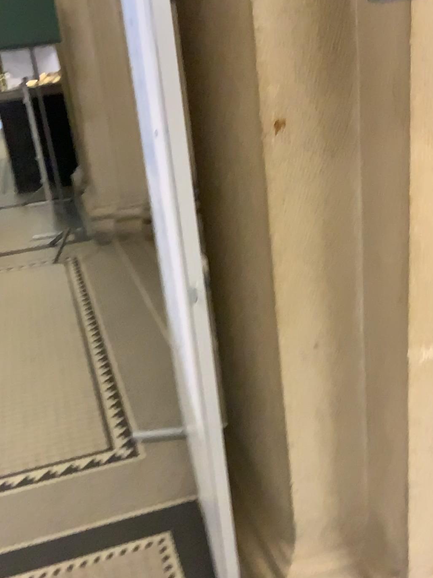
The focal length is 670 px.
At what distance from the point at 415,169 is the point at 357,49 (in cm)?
24

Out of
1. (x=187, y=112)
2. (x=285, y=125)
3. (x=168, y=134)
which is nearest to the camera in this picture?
(x=168, y=134)

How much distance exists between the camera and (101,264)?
4673 millimetres

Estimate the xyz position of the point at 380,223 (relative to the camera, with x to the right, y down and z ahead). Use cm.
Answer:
(29, -12, 121)

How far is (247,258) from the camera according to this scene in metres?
1.41

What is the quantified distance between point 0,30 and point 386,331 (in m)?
4.10

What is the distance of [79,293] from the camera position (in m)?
4.16

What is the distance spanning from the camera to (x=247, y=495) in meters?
1.79

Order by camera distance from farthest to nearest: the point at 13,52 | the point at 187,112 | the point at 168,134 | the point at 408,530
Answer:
1. the point at 13,52
2. the point at 187,112
3. the point at 408,530
4. the point at 168,134

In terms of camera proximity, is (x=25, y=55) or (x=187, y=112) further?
(x=25, y=55)

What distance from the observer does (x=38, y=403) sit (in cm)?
292

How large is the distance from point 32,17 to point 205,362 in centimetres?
399

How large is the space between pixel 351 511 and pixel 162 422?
1256mm

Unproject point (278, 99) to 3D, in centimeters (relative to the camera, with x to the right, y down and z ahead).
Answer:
(11, -33, 119)

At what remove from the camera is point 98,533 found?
209cm

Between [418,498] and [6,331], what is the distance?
9.44 ft

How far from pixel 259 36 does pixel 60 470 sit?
71.0 inches

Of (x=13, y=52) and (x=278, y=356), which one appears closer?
(x=278, y=356)

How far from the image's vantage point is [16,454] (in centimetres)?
257

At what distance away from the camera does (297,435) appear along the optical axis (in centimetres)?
145

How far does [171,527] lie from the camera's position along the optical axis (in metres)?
2.07

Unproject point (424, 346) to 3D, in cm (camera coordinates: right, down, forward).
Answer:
(37, 10, 121)
